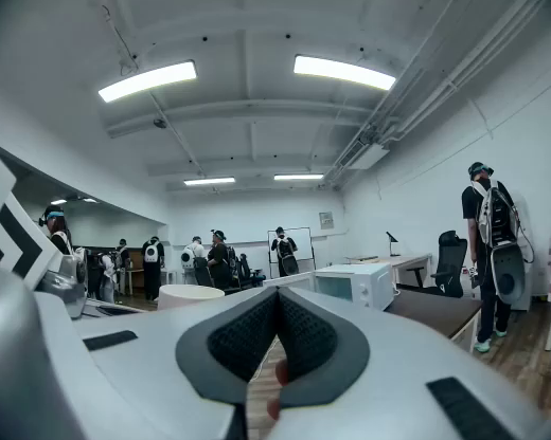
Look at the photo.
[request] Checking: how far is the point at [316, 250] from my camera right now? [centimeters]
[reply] 487.3 cm
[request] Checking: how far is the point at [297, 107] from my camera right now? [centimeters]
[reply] 243.3 cm
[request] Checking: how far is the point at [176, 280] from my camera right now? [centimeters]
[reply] 435.0 cm
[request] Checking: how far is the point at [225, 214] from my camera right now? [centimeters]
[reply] 487.4 cm
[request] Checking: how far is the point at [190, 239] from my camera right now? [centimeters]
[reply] 467.5 cm
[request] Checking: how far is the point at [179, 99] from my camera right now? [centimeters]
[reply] 201.0 cm
